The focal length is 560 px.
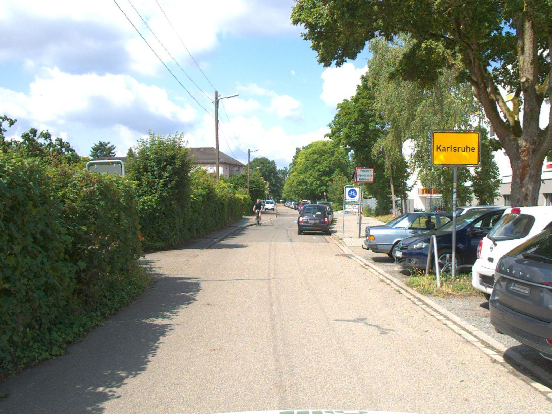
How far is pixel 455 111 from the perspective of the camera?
75.4 feet

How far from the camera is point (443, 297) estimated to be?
31.6ft

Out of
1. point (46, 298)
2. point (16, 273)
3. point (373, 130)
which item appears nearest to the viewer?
point (16, 273)

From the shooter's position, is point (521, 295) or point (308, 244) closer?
point (521, 295)

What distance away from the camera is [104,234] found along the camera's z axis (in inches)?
304

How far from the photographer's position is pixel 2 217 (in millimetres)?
4718

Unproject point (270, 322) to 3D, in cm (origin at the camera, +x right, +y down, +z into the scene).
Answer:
(-7, 145, 735)

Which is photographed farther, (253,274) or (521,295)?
(253,274)

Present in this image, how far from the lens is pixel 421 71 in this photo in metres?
14.8

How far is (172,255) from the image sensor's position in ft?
53.7

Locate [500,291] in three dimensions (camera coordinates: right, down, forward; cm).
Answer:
(228, 82, 558)

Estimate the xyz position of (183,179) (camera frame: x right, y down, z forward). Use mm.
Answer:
(-3085, -865, 18693)

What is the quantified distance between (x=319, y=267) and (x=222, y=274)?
2875 millimetres

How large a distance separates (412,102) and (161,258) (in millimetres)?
14328

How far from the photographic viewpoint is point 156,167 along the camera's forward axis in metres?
18.0

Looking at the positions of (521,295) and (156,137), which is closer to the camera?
(521,295)

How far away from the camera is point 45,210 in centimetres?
553

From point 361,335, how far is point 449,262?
5.95 metres

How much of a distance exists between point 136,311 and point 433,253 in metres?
6.66

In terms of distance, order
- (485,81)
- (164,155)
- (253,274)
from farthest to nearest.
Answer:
(164,155) → (253,274) → (485,81)

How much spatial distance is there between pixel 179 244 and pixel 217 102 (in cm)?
1421

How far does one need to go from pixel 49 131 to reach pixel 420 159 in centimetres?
1778

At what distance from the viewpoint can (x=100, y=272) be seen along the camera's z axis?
7.14 m
